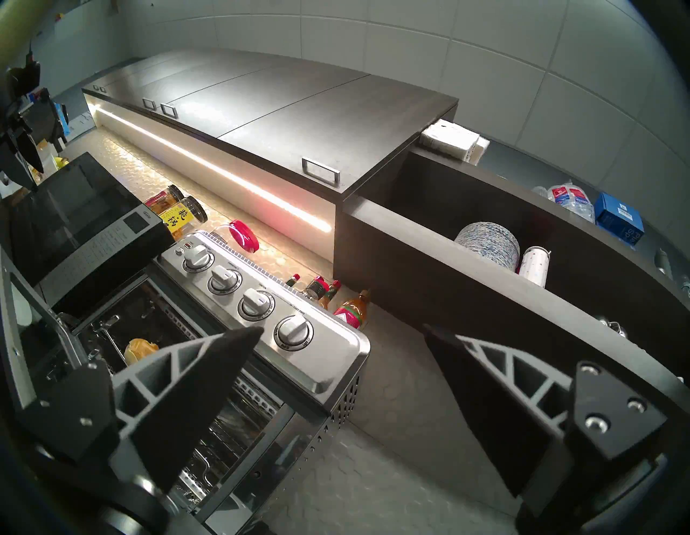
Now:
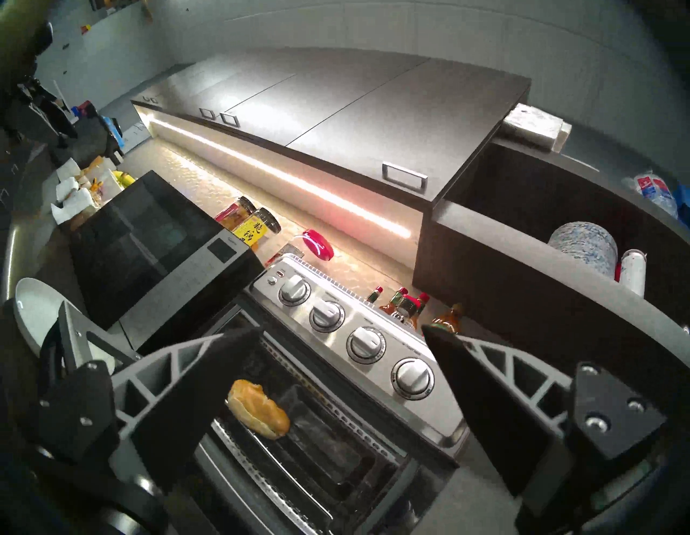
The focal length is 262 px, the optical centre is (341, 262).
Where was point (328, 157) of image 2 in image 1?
[255, 150]
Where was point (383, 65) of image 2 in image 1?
[324, 76]
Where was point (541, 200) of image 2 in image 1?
[452, 205]
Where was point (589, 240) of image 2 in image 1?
[489, 237]
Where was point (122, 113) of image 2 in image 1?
[73, 103]
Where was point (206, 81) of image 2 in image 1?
[155, 75]
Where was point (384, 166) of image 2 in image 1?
[304, 161]
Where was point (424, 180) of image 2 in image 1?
[337, 175]
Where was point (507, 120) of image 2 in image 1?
[425, 132]
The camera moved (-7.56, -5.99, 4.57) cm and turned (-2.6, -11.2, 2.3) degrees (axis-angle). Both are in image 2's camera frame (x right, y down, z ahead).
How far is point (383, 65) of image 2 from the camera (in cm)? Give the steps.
Match in image 1: (324, 76)
Lens distortion: too large to triangulate
Estimated depth ~ 105.1 cm
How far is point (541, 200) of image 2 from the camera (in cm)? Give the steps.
Match in image 1: (452, 205)
Lens distortion: too large to triangulate
Estimated depth ~ 71.0 cm
